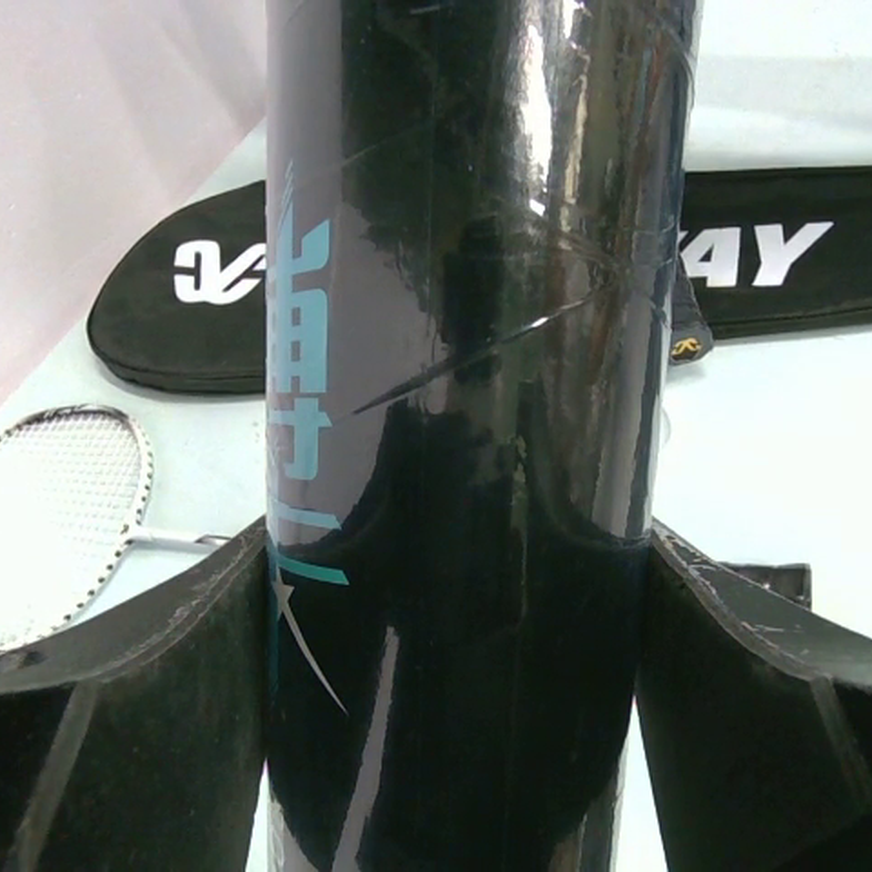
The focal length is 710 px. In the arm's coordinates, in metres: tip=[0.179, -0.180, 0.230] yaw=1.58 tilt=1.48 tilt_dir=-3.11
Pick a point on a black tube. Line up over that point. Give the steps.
Black tube: pixel (476, 153)
Going straight down, the gripper lands at: (460, 525)
Offset right in the picture ≈ 0.029 m
Offset up in the picture ≈ 0.011 m
Picture right, in the arm's axes = (cos(yaw), sin(yaw)) = (cos(1.58), sin(1.58)) = (-0.009, 1.000)
Picture up, in the arm's axes = (-sin(yaw), cos(yaw)) = (-1.000, -0.009)
Move = offset right * picture right + offset up * picture up = 0.029 * (-0.009, 1.000) + 0.011 * (-1.000, -0.009) = (-0.011, 0.029) m
New position = tip + move = (0.179, -0.180) + (-0.011, 0.029) = (0.168, -0.151) m
Length of the move = sqrt((-0.011)^2 + 0.029^2) = 0.031 m
Lined up already (within 0.02 m)? 0.031 >= 0.02, so no
